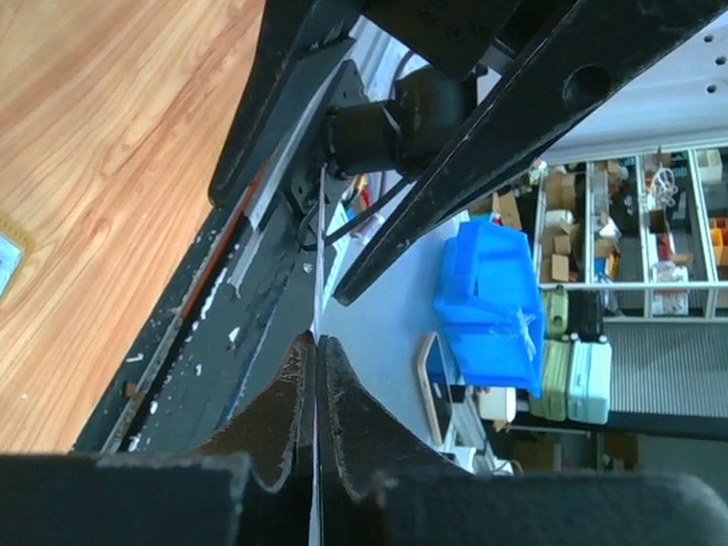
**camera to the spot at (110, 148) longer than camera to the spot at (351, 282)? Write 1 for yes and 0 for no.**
1

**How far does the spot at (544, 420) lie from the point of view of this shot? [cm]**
478.3

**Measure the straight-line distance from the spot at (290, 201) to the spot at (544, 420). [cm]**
473.4

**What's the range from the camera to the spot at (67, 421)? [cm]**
27.3

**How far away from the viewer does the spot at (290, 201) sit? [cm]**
47.5

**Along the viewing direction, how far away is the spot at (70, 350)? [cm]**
27.7

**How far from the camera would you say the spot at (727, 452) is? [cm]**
431.4

